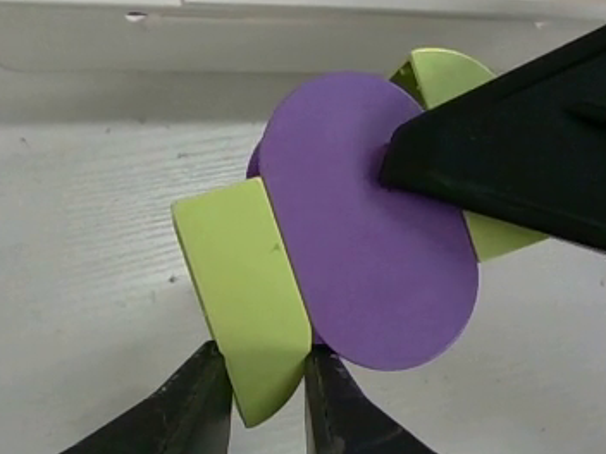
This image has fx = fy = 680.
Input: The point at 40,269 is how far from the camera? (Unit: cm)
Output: ~24 centimetres
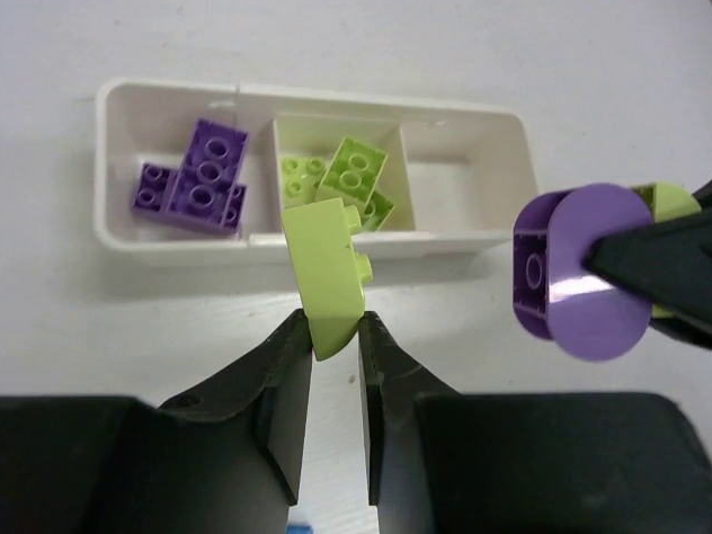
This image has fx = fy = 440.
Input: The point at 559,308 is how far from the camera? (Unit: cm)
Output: ~15 centimetres
